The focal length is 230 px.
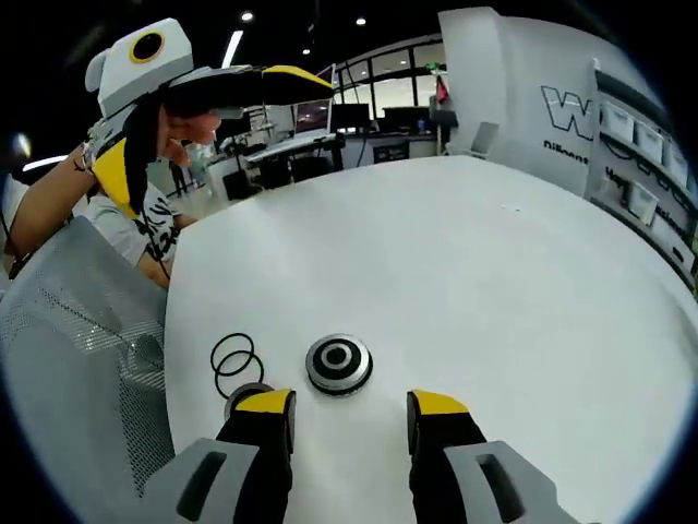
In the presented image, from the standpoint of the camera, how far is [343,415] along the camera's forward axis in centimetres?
12.8

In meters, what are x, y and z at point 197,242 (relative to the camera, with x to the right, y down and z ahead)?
(-0.279, -0.065, 0.348)

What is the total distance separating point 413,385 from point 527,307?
0.461ft

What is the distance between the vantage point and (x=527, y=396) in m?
0.11

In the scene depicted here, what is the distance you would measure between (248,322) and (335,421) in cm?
12.1

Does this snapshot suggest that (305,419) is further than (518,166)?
No

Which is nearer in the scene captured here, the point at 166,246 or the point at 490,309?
the point at 490,309

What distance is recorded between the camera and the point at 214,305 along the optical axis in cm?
21.7

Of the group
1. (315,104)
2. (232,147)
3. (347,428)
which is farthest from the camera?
(232,147)

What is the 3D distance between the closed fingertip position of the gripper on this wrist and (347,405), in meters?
0.02

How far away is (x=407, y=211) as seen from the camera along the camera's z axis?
35.1 cm

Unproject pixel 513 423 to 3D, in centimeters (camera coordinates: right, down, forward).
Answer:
(10.6, 9.5, 10.2)

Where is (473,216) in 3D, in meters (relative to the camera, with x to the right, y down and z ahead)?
(0.197, -0.100, 0.329)

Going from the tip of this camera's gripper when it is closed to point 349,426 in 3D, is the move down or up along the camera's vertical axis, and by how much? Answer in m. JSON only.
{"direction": "down", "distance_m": 0.029}

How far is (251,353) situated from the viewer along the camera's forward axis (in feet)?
0.55

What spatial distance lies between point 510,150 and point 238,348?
2.09m

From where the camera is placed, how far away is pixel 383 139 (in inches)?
68.66

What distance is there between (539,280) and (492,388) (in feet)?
0.52

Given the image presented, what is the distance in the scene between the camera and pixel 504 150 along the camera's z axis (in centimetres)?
136.3

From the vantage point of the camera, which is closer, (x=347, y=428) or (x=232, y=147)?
(x=347, y=428)

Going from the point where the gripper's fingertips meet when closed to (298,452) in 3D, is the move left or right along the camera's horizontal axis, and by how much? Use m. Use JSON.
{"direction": "left", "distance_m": 0.037}

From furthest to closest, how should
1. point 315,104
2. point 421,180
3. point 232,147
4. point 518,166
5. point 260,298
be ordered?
point 232,147
point 518,166
point 315,104
point 421,180
point 260,298

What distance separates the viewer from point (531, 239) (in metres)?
0.27

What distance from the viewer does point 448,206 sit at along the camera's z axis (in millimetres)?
362

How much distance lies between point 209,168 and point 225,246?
3.36 metres

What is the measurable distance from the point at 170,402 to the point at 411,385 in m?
0.19

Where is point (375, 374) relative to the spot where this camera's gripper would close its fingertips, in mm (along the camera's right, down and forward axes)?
(12, 4, 23)
